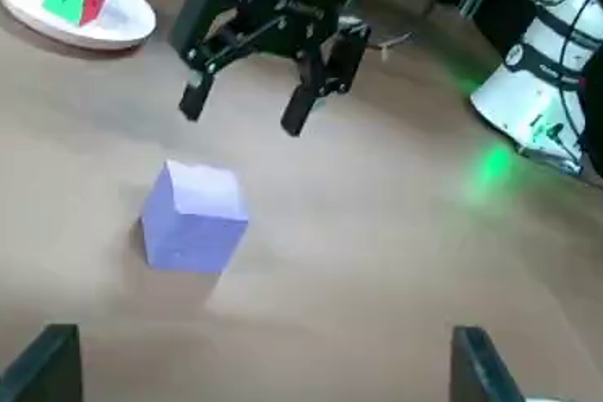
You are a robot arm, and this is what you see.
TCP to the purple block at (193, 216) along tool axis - 29.0 centimeters.
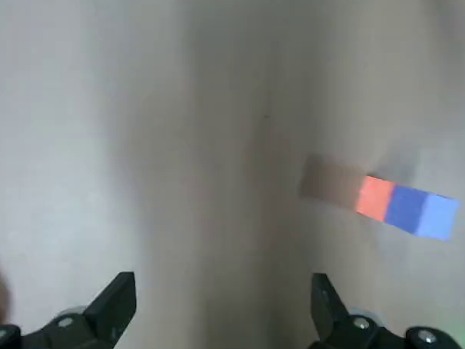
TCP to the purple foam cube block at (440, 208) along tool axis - 24.9 centimeters.
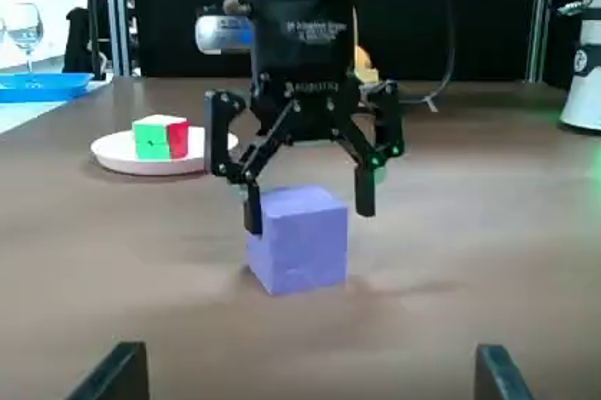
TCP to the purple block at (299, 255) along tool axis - 23.8 centimeters.
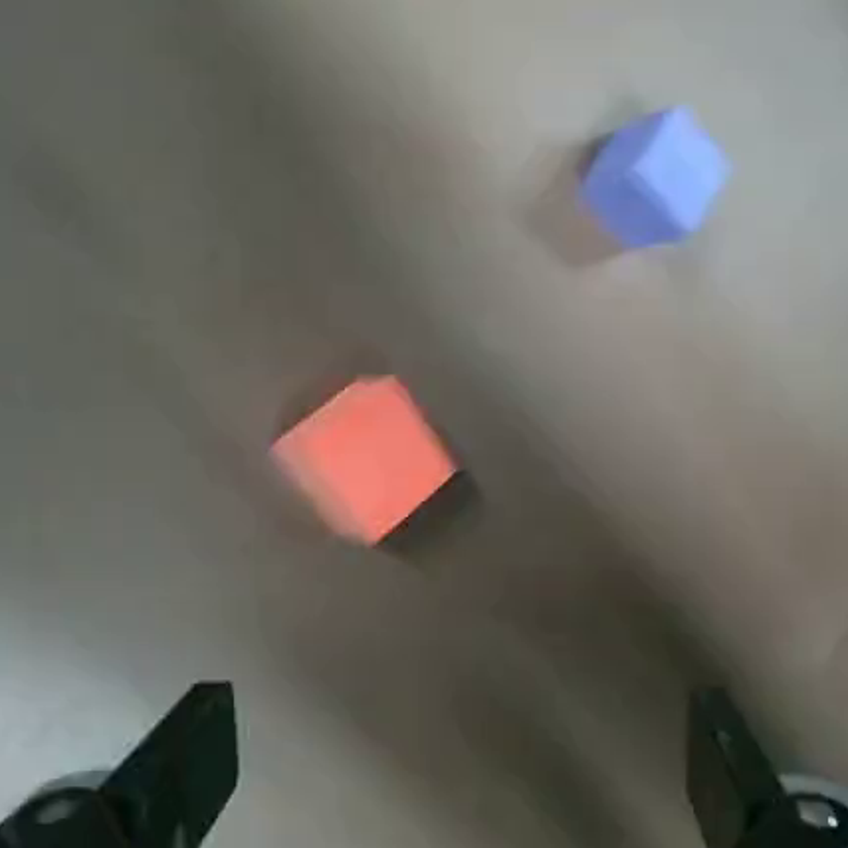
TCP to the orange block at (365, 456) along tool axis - 23.1 centimeters.
